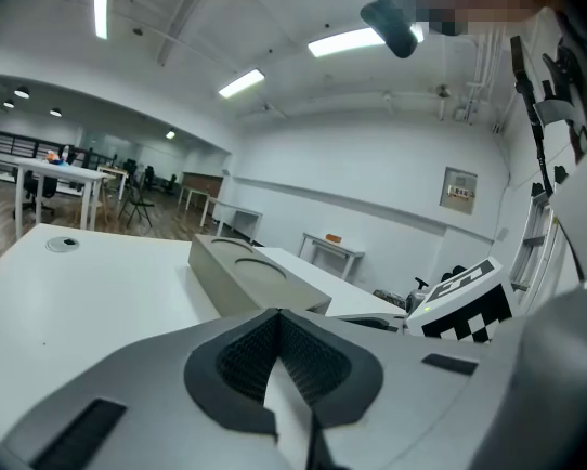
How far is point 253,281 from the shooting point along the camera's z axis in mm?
192

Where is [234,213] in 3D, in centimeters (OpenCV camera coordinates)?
(-159.9, -57.5, 425.4)

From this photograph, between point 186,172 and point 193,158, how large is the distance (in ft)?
1.935

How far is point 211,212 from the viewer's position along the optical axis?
4.899 metres

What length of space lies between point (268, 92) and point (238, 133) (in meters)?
1.731

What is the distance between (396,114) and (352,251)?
232.1 centimetres

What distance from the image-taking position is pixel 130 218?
6.023 feet

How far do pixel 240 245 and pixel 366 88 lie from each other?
3.028m

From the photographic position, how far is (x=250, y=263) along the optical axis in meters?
0.247

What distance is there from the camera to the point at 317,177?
2842mm

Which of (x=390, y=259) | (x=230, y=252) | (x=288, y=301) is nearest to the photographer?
(x=288, y=301)

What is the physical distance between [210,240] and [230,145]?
4.875 m

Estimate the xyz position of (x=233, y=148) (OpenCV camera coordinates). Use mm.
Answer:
(-1697, -2493, 4185)

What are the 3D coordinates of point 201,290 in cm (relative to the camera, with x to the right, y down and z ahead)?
(-14.5, 9.1, 23.2)

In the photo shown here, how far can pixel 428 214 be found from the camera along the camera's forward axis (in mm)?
1859

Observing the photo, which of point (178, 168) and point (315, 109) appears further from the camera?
point (178, 168)

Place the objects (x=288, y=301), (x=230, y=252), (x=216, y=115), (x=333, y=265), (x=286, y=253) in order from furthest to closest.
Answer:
(x=216, y=115) → (x=333, y=265) → (x=286, y=253) → (x=230, y=252) → (x=288, y=301)

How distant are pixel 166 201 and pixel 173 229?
2933 millimetres

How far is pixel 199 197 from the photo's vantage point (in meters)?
5.454

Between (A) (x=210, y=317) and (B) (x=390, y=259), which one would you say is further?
(B) (x=390, y=259)

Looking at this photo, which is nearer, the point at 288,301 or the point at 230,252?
the point at 288,301

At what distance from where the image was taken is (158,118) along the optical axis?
2495mm

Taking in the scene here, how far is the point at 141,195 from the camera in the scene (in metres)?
1.886
